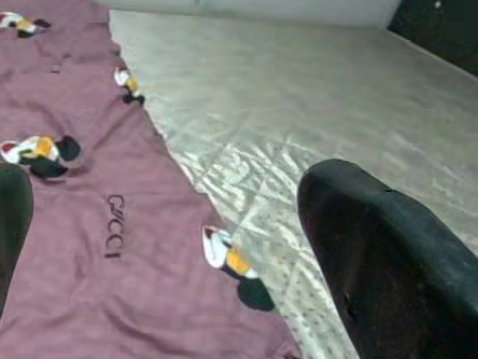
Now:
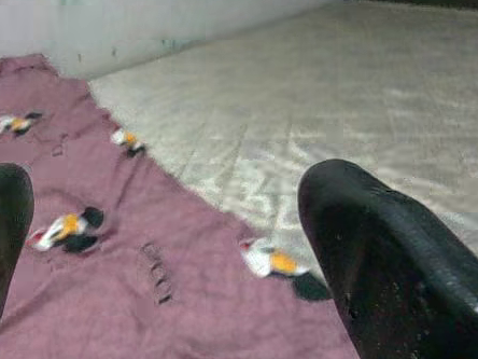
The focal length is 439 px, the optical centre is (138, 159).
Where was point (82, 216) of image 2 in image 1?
[58, 143]
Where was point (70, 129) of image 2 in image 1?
[75, 52]
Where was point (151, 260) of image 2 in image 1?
[112, 212]
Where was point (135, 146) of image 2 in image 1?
[134, 93]
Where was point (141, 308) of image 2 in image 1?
[86, 256]
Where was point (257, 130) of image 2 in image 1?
[257, 124]
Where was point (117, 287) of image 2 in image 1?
[70, 226]
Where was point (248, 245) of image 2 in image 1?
[210, 232]
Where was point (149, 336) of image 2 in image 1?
[84, 286]
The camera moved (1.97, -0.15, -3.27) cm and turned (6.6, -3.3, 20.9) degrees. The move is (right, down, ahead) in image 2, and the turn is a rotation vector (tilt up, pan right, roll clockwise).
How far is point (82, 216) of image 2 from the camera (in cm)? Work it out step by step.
In image 1: (58, 143)
Lens distortion: small
Corrected for the turn = (58, 143) rotated by (-6.6, 3.3, -20.9) degrees = (92, 217)
Shift in x = 92 - 82 = 10 px
Pixels from centre = 92 - 138 = -46 px
Depth = (focal length * move right - pixels from centre * move ahead) / shift = (439 * 1.97 - (-46) * (-3.27)) / 10 = (864.83 - 150.42) / 10 = 714.41 / 10 = 71.4 cm
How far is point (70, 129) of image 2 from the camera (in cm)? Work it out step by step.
In image 1: (75, 52)
Lens distortion: small
Corrected for the turn = (75, 52) rotated by (-6.6, 3.3, -20.9) degrees = (77, 128)
Shift in x = 77 - 70 = 7 px, too small to triangulate
Depth by eye ≈ 100.3 cm
